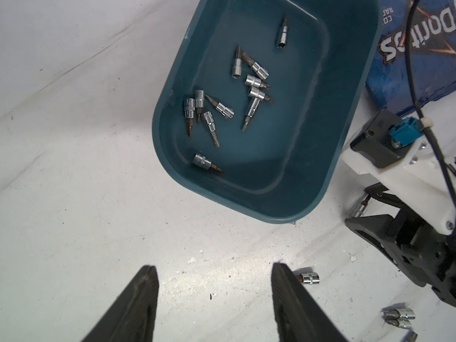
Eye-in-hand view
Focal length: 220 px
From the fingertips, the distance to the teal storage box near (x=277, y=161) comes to eighteen centimetres.
